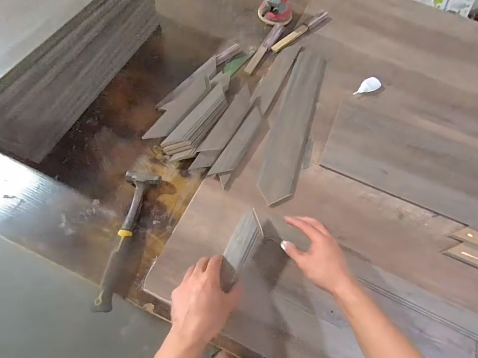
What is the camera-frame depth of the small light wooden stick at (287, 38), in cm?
79.1
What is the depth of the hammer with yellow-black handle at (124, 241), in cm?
52.0
